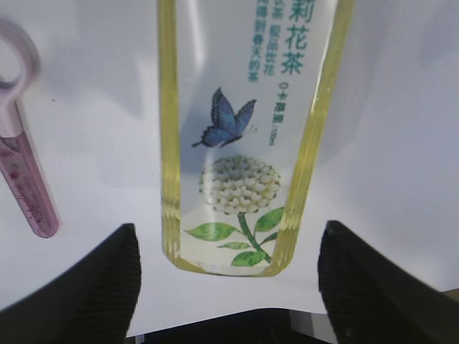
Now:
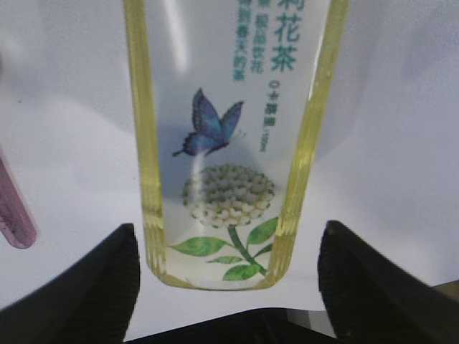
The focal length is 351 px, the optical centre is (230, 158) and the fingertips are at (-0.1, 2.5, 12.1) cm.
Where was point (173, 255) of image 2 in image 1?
[187, 239]
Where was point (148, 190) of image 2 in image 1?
[168, 184]
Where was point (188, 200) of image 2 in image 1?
[204, 187]
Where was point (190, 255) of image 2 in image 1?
[202, 240]
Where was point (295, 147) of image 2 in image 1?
[300, 144]
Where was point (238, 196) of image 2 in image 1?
[248, 186]
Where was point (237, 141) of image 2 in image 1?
[249, 135]
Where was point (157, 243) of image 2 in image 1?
[173, 231]
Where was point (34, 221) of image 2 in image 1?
[58, 212]
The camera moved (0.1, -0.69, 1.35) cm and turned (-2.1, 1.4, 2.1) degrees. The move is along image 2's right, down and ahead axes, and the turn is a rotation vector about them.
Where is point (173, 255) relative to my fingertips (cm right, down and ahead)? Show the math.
Match in image 1: (187, 239)
Lens distortion: small
With the camera's turn undone = (187, 239) rotated by (2.1, -1.4, -2.1) degrees = (181, 227)
Parallax in y = 227 - 255 = -28 px
Pixels from centre = 227 - 158 = 69 px
Depth = (focal length * move down - pixels from centre * move ahead) / parallax = (351 * (-0.69) - 69 * 1.35) / (-28) = (-242.19 - 93.15) / (-28) = -335.34 / (-28) = 12.0 cm
Right of the camera = (x - centre x) * depth / focal length = (173 - 230) * 12.0 / 351 = -1.9 cm
Down from the camera = (y - centre y) * depth / focal length = (255 - 158) * 12.0 / 351 = 3.3 cm
Offset = (right, down, depth) - fingertips = (-1.9, 3.3, 12.0) - (-0.1, 2.5, 12.1) = (-1.8, 0.8, -0.1) cm
Between the fingers? yes
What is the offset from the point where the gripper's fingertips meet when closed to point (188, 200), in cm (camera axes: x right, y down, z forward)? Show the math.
Match in image 1: (204, 187)
Lens distortion: small
With the camera's turn undone = (204, 187) rotated by (2.1, -1.4, -2.1) degrees = (196, 175)
Parallax in y = 175 - 200 = -25 px
Pixels from centre = 175 - 158 = 17 px
Depth = (focal length * move down - pixels from centre * move ahead) / parallax = (351 * (-0.69) - 17 * 1.35) / (-25) = (-242.19 - 22.95) / (-25) = -265.14 / (-25) = 10.6 cm
Right of the camera = (x - centre x) * depth / focal length = (188 - 230) * 10.6 / 351 = -1.3 cm
Down from the camera = (y - centre y) * depth / focal length = (200 - 158) * 10.6 / 351 = 1.3 cm
Offset = (right, down, depth) - fingertips = (-1.3, 1.3, 10.6) - (-0.1, 2.5, 12.1) = (-1.2, -1.2, -1.5) cm
Between the fingers? maybe
